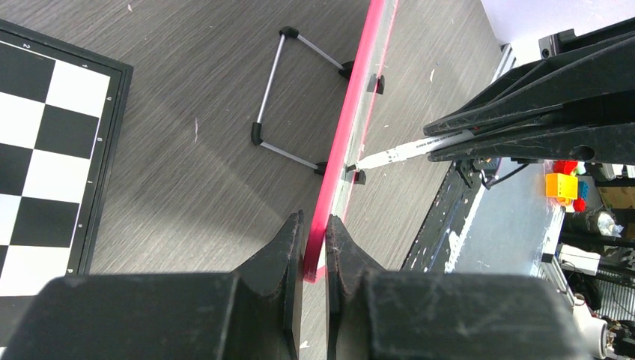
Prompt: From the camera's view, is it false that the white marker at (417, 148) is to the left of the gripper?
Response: yes

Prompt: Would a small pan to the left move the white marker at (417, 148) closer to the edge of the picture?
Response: yes

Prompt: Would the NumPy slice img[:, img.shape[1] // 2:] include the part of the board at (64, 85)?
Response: no

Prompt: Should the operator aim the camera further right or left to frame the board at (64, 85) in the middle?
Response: left

